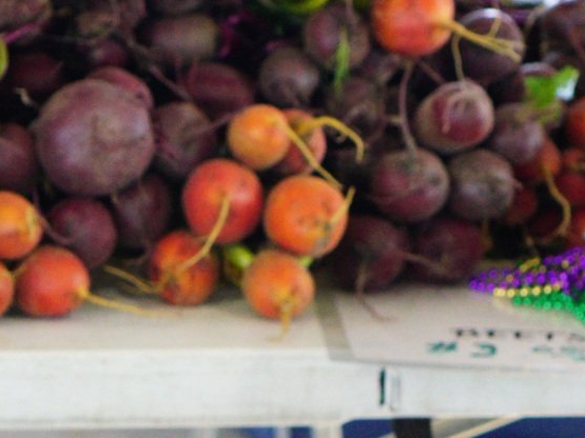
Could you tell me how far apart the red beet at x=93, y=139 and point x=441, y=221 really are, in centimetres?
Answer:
~31 cm
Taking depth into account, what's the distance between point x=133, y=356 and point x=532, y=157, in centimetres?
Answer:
roughly 42 cm
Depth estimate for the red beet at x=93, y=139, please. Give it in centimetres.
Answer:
Roughly 193 cm.
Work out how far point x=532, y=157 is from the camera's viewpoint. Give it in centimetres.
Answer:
Looks like 209 cm.
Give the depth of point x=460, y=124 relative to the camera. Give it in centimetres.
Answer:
It's about 202 cm away.
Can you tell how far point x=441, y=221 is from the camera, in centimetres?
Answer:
Depth: 206 cm.
